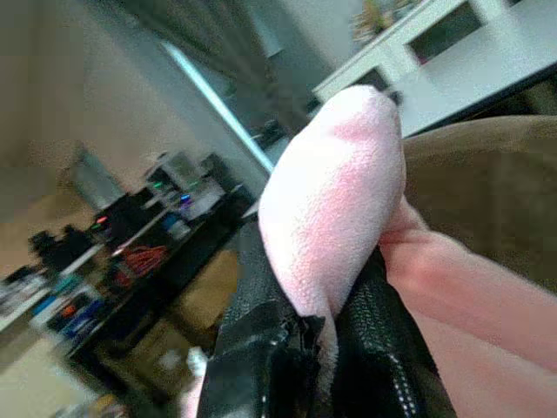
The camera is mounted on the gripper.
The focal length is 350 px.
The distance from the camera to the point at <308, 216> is 6.5 centimeters.
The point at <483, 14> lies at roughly 106.4 centimeters from the camera.
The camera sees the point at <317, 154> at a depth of 6.8 centimeters.
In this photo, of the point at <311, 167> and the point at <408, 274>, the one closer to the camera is the point at <311, 167>.
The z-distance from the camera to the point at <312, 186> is 6.6 centimeters.
